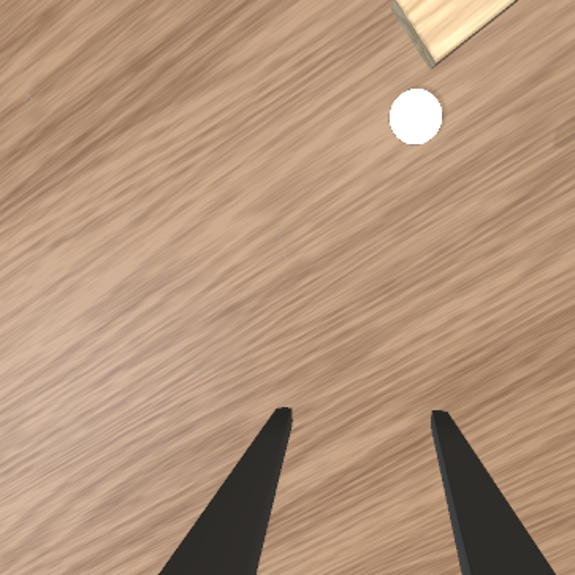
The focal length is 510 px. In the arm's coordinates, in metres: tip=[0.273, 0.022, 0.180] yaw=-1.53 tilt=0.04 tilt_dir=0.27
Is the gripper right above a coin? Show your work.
Coin: pixel (415, 116)
Spot straight below the gripper: (365, 302)
Error right in the image ≈ 0.017 m
Error up in the image ≈ 0.073 m
Image right, in the arm's axes = (cos(yaw), sin(yaw)) = (cos(-1.53), sin(-1.53)) = (0.041, -0.999)
Image up, in the arm's axes = (-sin(yaw), cos(yaw)) = (0.999, 0.041)
Move = error right * image right + error up * image up = 0.017 * (0.041, -0.999) + 0.073 * (0.999, 0.041) = (0.074, -0.014) m
Target = tip + move = (0.273, 0.022) + (0.074, -0.014) = (0.347, 0.008) m
Length of the move = sqrt(0.074^2 + (-0.014)^2) = 0.075 m
Lined up (within 0.02 m)? 0.075 >= 0.02, so no
